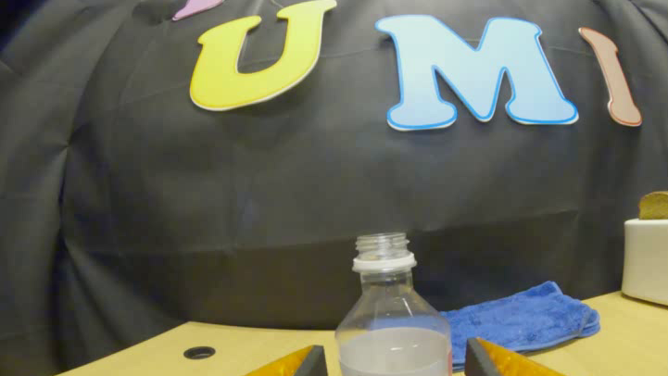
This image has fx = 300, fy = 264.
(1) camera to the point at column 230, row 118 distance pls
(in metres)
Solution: 0.574 metres
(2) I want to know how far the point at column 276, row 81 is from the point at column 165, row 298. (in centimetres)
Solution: 59.8 centimetres
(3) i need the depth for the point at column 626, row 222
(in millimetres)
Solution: 351 millimetres
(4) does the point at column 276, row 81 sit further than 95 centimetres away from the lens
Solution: no
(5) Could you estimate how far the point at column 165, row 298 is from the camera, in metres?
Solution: 0.578 metres
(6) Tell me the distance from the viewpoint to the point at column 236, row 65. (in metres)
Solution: 0.601 metres
